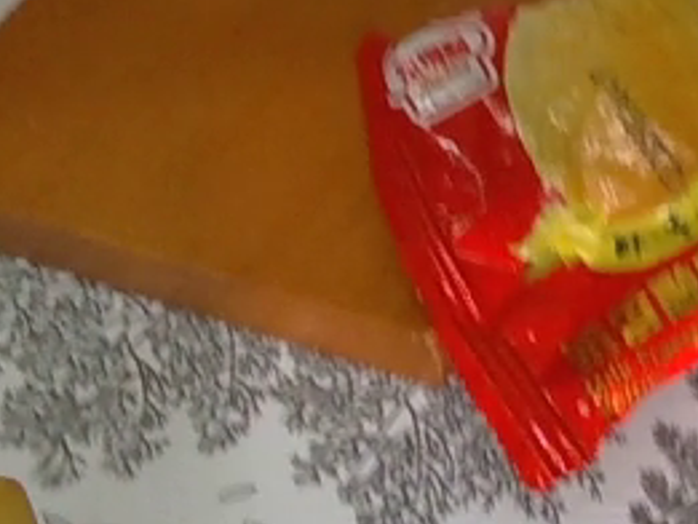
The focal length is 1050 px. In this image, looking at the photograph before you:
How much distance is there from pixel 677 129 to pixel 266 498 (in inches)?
3.55

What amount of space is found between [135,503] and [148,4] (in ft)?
0.342

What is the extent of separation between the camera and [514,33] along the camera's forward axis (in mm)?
172

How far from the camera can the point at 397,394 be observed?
7.32 inches

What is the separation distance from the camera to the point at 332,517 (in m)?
0.177

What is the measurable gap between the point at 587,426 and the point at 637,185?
0.039m

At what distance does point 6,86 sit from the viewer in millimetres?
223

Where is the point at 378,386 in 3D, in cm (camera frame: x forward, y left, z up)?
(18.7, -0.6, -2.1)

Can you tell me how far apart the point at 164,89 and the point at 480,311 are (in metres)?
0.088

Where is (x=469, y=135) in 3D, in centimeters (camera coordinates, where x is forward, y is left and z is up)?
(16.8, -1.9, 2.0)

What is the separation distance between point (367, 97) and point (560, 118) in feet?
0.121

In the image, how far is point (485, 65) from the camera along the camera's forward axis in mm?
170

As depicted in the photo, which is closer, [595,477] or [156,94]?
[595,477]

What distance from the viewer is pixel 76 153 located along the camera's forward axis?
20.9 cm

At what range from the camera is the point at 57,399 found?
0.200 metres

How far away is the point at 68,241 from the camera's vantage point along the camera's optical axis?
0.202 metres

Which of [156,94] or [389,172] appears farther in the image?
[156,94]

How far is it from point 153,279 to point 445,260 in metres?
0.059

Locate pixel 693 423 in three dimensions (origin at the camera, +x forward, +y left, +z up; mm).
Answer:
(171, -57, -27)

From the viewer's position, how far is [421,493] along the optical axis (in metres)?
0.175
